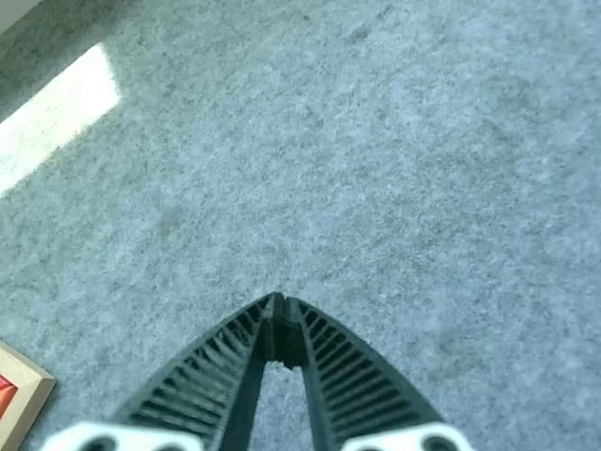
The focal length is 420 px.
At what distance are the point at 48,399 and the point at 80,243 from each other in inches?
3.05

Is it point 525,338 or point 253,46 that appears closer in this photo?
point 525,338

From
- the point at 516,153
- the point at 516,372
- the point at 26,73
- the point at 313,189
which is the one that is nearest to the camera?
the point at 516,372

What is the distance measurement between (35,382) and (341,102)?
0.19 m

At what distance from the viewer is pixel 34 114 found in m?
0.29

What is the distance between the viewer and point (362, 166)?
0.19 m

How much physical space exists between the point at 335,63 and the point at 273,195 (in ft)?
0.27

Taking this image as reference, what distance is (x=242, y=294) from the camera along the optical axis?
186mm

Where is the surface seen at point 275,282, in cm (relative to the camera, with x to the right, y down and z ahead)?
(-1.5, 2.4, 18.3)

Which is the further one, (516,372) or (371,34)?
(371,34)

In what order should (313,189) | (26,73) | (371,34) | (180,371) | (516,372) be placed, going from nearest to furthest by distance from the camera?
(180,371), (516,372), (313,189), (371,34), (26,73)

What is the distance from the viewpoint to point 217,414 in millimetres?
81

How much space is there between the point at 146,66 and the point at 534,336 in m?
0.26

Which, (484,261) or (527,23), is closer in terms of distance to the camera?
(484,261)

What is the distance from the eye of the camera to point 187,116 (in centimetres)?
24.3

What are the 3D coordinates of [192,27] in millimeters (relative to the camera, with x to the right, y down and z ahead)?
(-77, -129, 277)

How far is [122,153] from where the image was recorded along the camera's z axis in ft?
0.81

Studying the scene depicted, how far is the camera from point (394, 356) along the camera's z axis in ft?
0.52

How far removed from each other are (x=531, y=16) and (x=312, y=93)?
110 mm

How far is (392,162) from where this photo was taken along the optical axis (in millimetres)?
190

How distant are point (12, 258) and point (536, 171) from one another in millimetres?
269

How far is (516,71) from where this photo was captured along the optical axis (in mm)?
191

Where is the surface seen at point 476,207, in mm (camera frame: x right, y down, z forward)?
(67, -8, 171)
